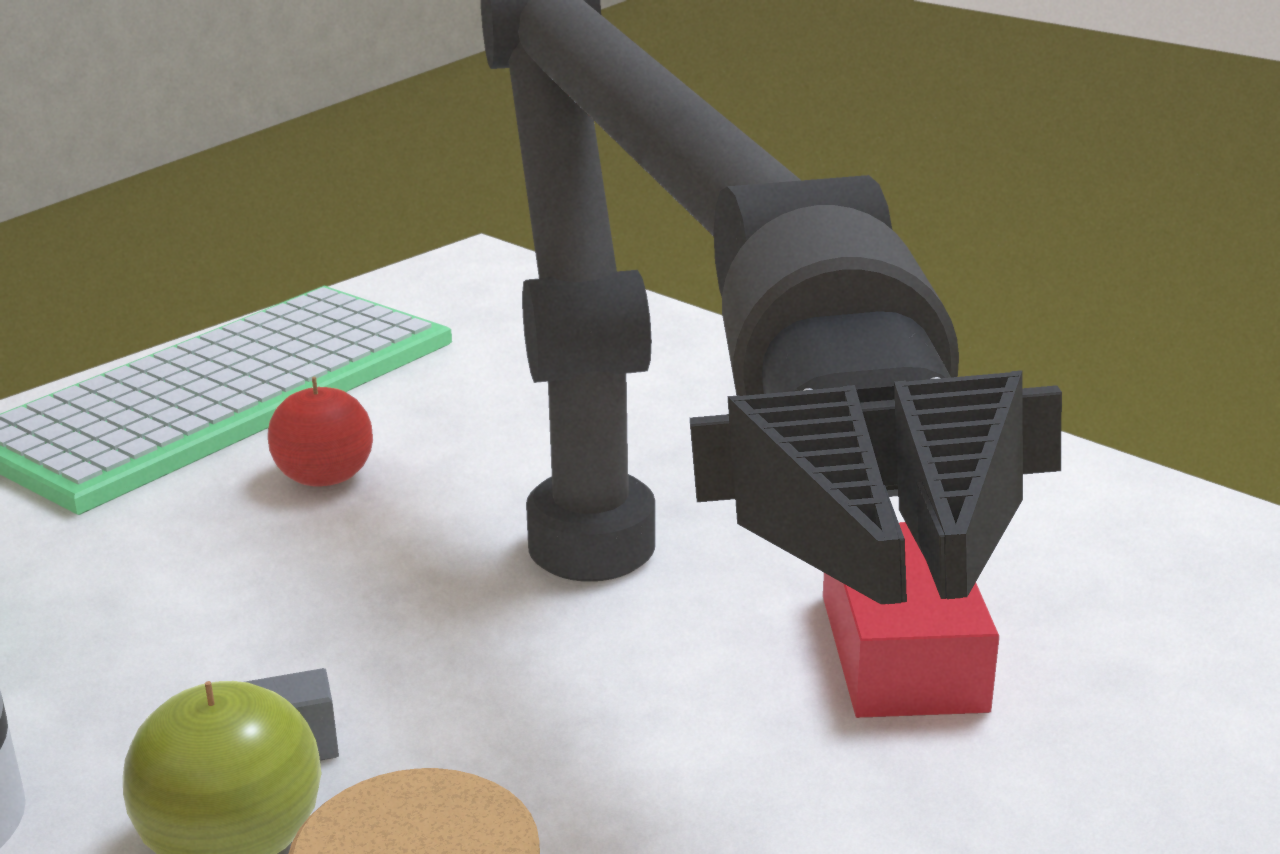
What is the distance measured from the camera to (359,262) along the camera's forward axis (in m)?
3.381

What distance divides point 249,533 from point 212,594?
6.2cm

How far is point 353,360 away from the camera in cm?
105.2

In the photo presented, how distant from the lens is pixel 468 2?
4.903m

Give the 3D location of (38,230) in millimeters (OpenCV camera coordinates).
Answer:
(-1351, -441, 3581)

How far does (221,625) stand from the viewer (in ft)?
2.634

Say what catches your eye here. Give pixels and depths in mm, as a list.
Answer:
- keyboard (201, 395): 1008 mm

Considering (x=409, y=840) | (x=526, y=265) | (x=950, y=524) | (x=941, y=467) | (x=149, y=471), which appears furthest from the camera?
(x=526, y=265)

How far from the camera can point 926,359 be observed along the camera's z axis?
43.8 centimetres

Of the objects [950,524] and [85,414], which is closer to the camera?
[950,524]

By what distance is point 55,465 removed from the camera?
0.921 meters

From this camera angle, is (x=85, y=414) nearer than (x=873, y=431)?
No

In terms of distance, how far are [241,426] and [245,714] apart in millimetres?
383

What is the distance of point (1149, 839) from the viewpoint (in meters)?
0.656

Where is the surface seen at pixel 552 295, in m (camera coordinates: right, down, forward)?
(-0.043, -0.064, 0.779)

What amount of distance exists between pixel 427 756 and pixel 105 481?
1.031 feet

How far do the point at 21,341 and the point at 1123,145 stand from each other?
2.677m

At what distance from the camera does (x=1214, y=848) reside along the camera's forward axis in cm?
65.0
